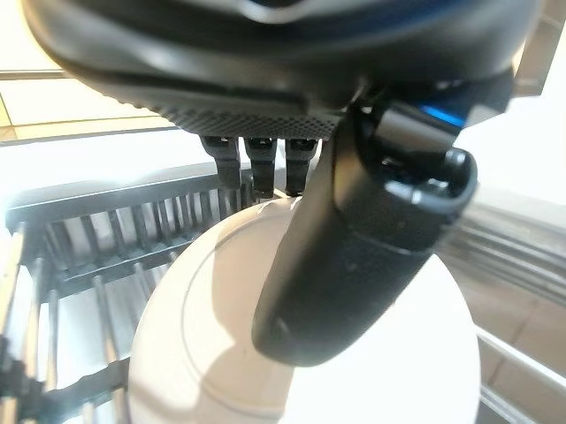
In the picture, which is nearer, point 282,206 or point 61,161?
point 282,206

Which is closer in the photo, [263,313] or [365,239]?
[365,239]

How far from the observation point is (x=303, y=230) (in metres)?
0.06

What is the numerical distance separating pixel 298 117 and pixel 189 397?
0.349 ft

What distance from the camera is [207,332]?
0.12 meters

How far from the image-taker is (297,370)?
0.10 m

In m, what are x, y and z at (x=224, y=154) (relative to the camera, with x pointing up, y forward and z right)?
(0.034, 0.124, -0.032)

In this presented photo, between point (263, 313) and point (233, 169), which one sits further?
point (233, 169)

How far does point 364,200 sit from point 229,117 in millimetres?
38

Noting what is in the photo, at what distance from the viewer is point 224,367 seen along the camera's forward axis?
0.356 feet

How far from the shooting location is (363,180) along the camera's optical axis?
48 mm

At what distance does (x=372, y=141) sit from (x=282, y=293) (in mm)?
42

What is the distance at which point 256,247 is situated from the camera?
14.0 cm

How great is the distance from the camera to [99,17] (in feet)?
0.14

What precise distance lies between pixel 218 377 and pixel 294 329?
5.6 cm

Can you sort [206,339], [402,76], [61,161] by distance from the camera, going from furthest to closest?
[61,161], [206,339], [402,76]

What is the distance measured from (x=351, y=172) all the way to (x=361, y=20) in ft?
0.08

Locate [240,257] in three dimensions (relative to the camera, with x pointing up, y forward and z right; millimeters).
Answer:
(-16, 137, -27)

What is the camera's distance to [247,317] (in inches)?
4.65

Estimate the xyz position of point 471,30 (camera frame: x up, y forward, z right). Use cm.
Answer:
(3.1, 4.2, 2.8)

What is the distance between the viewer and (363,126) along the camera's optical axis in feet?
0.17

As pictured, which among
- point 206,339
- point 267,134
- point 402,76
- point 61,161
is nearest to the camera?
point 402,76

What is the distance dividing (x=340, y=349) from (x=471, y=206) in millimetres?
168
